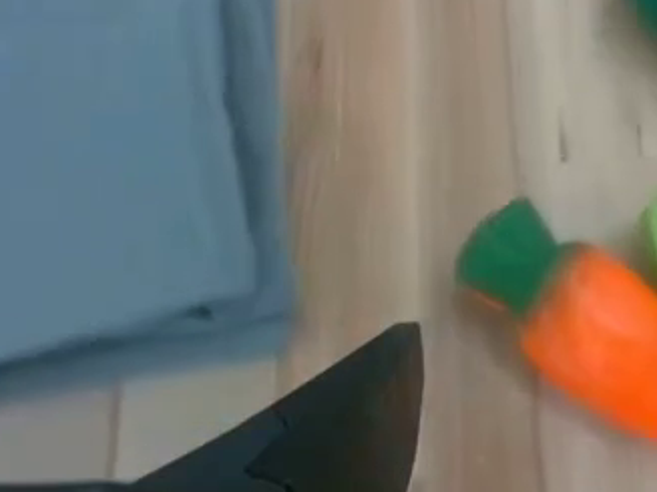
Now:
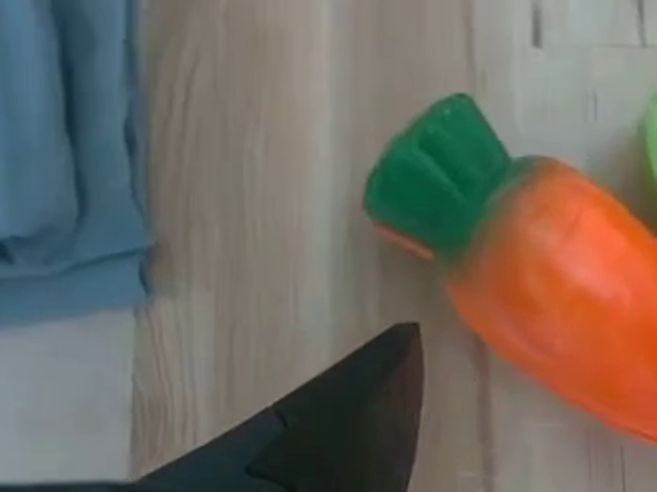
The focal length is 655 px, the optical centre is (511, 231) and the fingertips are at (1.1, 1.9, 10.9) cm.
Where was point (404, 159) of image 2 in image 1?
[487, 244]
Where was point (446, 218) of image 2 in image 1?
[516, 285]
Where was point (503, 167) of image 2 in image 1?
[552, 249]
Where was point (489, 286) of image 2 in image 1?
[547, 332]
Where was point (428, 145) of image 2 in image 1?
[504, 234]
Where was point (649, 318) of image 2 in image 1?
out of view
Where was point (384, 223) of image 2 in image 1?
[476, 289]
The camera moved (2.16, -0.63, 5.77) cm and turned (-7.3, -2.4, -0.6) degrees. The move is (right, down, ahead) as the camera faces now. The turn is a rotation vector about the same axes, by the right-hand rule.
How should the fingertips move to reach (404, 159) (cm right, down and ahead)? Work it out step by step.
In image 1: (487, 244)
Lens distortion: small
Corrected for the turn = (487, 244) rotated by (7.3, 2.4, 0.6) degrees = (515, 160)
Shift in x = 515 − 404 = 111 px
Pixels from centre = 515 − 511 = 4 px
Depth = (focal length × move right − pixels from centre × move ahead) / shift = (655 × 2.16 − 4 × 5.77) / 111 = (1414.8 − 23.08) / 111 = 1391.72 / 111 = 12.5 cm
Right of the camera = (x − centre x) × depth / focal length = (404 − 511) × 12.5 / 655 = -2.0 cm
Down from the camera = (y − centre y) × depth / focal length = (159 − 231) × 12.5 / 655 = -1.4 cm
From the fingertips = (right, down, depth) − fingertips = (-2.0, -1.4, 12.5) − (1.1, 1.9, 10.9) = (-3.1, -3.3, 1.6) cm
Between the fingers? no
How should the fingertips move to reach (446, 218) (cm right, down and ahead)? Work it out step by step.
In image 1: (516, 285)
Lens distortion: small
Corrected for the turn = (516, 285) rotated by (7.3, 2.4, 0.6) degrees = (543, 202)
Shift in x = 543 − 446 = 97 px
Pixels from centre = 543 − 511 = 32 px
Depth = (focal length × move right − pixels from centre × move ahead) / shift = (655 × 2.16 − 32 × 5.77) / 97 = (1414.8 − 184.64) / 97 = 1230.16 / 97 = 12.7 cm
Right of the camera = (x − centre x) × depth / focal length = (446 − 511) × 12.7 / 655 = -1.3 cm
Down from the camera = (y − centre y) × depth / focal length = (218 − 231) × 12.7 / 655 = -0.3 cm
From the fingertips = (right, down, depth) − fingertips = (-1.3, -0.3, 12.7) − (1.1, 1.9, 10.9) = (-2.4, -2.2, 1.8) cm
Between the fingers? no
